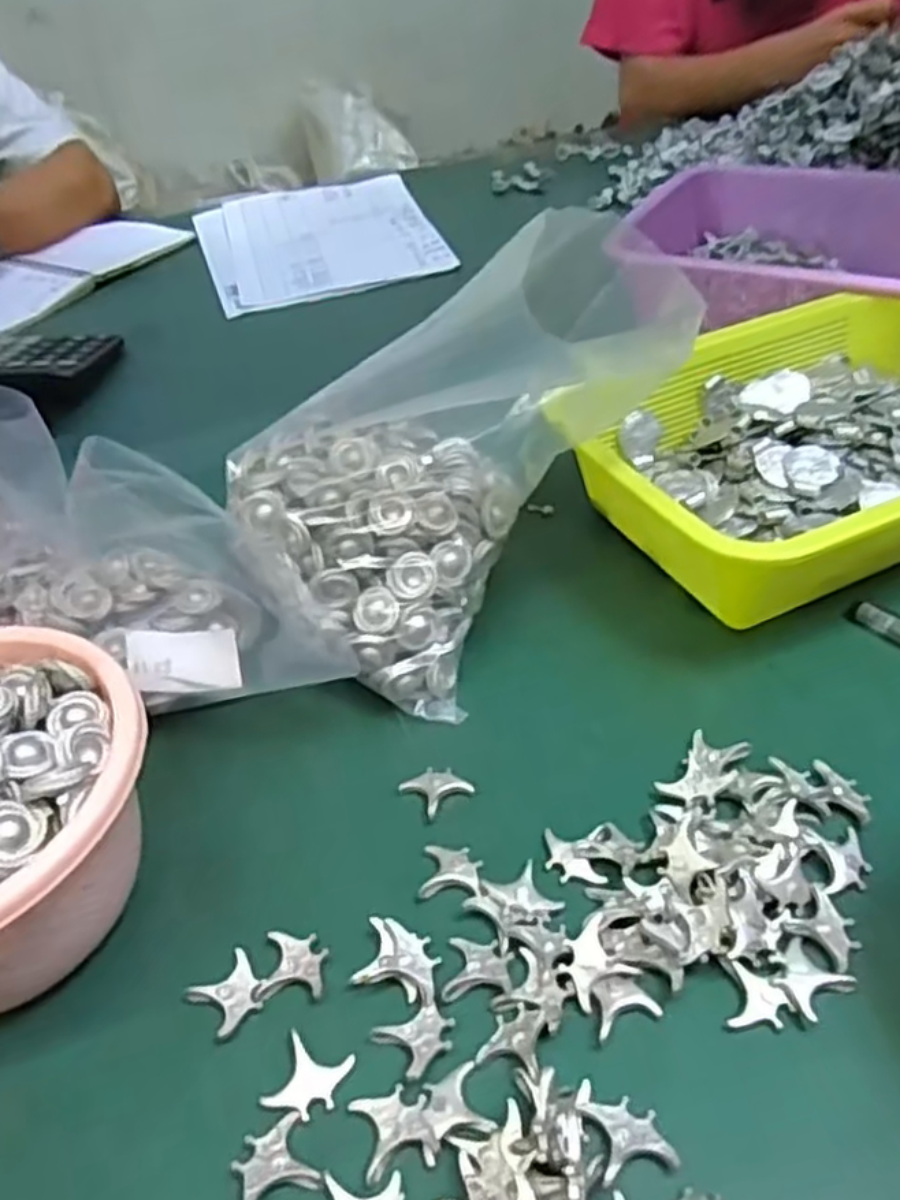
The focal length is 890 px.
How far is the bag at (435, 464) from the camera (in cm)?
46.8
